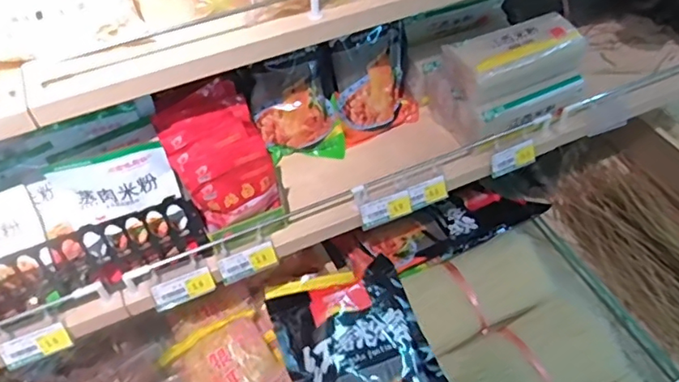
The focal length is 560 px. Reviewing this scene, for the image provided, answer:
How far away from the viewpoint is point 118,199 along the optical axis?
722mm

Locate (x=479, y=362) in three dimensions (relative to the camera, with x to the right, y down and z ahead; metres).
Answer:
(0.215, 0.264, 0.866)

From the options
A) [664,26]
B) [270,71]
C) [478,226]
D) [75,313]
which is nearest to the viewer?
[75,313]

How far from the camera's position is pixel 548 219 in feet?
3.889

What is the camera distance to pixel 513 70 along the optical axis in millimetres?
825

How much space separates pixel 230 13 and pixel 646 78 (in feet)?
2.380

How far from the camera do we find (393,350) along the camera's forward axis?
54.9 centimetres

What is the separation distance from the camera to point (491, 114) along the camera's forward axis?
0.832m

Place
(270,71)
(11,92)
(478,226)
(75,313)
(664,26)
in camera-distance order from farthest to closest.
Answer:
(664,26)
(478,226)
(270,71)
(75,313)
(11,92)

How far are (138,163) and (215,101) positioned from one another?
5.53 inches

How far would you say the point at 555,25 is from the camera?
2.826 ft

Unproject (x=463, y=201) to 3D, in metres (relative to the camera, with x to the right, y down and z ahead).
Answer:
(0.226, 0.018, 1.022)

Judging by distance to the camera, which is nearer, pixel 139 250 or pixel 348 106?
pixel 139 250

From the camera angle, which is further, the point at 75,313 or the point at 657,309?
the point at 657,309

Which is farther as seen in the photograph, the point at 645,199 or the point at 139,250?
the point at 645,199

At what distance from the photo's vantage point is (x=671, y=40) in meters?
1.088

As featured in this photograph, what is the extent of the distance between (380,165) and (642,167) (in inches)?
27.87

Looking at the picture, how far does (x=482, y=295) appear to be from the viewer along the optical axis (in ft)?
2.943

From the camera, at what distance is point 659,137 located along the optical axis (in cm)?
121.9

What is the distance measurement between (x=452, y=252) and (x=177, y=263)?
45.8cm

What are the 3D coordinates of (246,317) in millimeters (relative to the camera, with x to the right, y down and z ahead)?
(-149, 203, 902)

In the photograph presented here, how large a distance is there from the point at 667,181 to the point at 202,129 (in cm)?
102.2

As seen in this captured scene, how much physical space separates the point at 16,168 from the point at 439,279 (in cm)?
64.2
